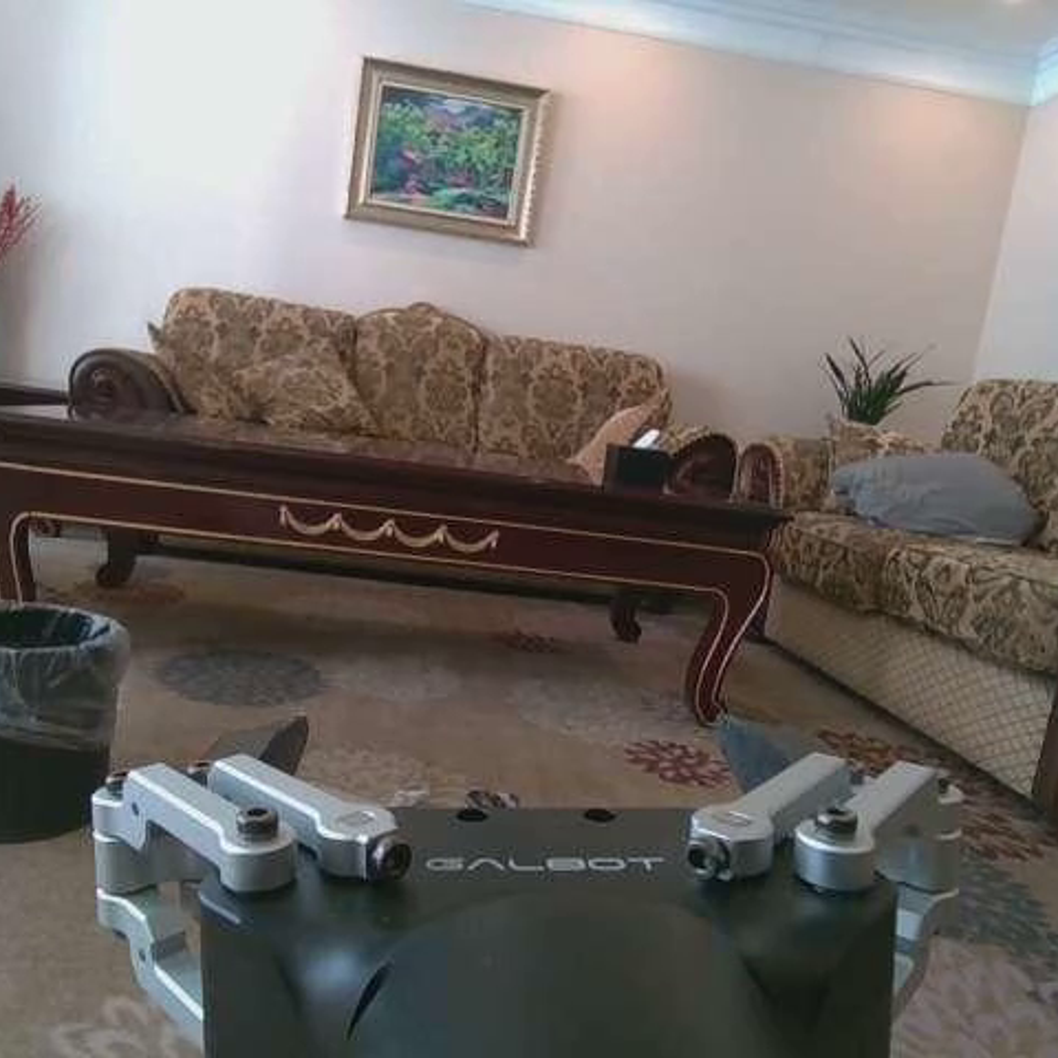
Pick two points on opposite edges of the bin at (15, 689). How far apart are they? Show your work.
Physical span ≈ 34.1 cm
Opposite edges: (6, 843), (21, 603)
Span in pixels = √((21 - 6)² + (843 - 603)²) = 240 px
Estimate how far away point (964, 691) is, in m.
1.83
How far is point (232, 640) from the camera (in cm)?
212.0
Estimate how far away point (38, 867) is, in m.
1.08
